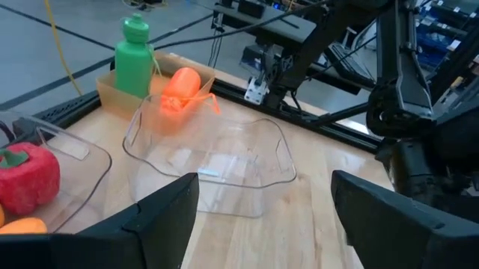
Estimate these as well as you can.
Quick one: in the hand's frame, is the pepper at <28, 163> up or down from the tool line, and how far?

6.9 cm down

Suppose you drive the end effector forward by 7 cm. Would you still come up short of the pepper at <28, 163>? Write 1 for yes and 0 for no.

1

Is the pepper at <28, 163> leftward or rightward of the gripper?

left

